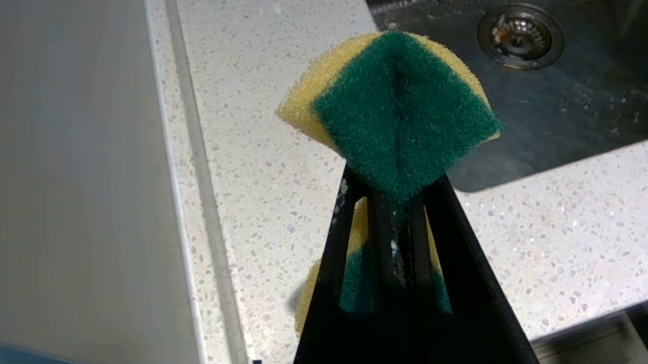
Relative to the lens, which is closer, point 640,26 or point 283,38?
point 283,38

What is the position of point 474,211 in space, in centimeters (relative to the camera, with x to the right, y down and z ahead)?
(9.9, 2.0, 32.4)

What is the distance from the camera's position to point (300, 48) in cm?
40.5

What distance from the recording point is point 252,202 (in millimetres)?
344

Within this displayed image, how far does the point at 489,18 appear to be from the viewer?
702 mm

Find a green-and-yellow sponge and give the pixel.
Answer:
[396,107]

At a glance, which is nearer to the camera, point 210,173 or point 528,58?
point 210,173

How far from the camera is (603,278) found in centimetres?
29.8

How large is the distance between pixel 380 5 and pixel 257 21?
1.101ft

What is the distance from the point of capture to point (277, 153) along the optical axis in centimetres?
36.0

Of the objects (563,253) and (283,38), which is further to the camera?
(283,38)

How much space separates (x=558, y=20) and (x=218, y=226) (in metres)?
0.597

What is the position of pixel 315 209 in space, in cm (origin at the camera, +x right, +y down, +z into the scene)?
(-0.6, 1.9, 33.7)

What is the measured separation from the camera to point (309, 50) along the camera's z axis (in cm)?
40.1

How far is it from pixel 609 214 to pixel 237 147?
0.258 metres

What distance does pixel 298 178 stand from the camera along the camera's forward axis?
348 mm

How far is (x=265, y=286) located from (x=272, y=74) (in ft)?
0.557

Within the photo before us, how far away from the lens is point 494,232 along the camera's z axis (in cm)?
31.9
